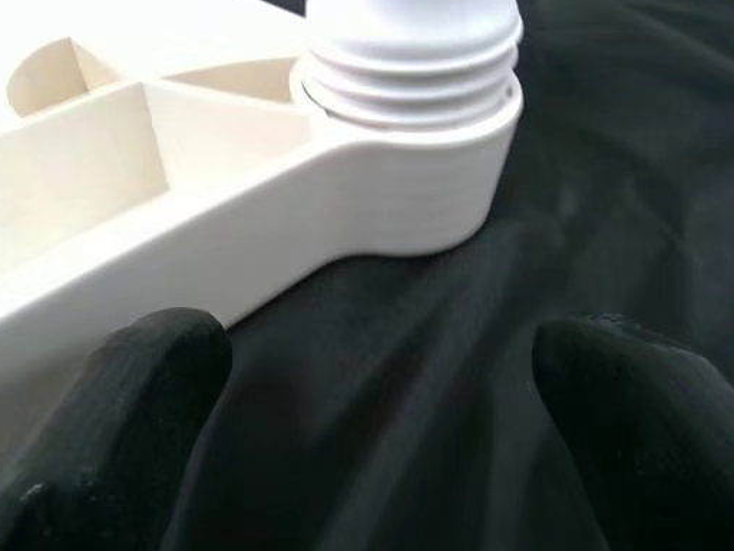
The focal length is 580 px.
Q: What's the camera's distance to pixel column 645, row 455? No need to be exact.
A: The camera sees pixel column 645, row 455 at a depth of 7 centimeters.
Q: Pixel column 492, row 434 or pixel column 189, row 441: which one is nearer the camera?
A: Pixel column 492, row 434 and pixel column 189, row 441 differ in depth, and the closer of them is pixel column 189, row 441.
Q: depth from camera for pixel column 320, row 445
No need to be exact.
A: The distance from the camera to pixel column 320, row 445 comes out to 12 centimeters.
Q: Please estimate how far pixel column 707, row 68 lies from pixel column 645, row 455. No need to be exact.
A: The distance from pixel column 707, row 68 to pixel column 645, row 455 is 28 centimeters.
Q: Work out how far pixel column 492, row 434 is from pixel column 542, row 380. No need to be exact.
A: The vector from pixel column 492, row 434 to pixel column 542, row 380 has a length of 3 centimeters.
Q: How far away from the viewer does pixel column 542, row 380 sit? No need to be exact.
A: From where the picture was taken, pixel column 542, row 380 is about 10 centimeters away.
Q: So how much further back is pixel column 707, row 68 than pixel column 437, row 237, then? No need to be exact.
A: The distance from the camera to pixel column 707, row 68 exceeds that to pixel column 437, row 237 by 13 centimeters.
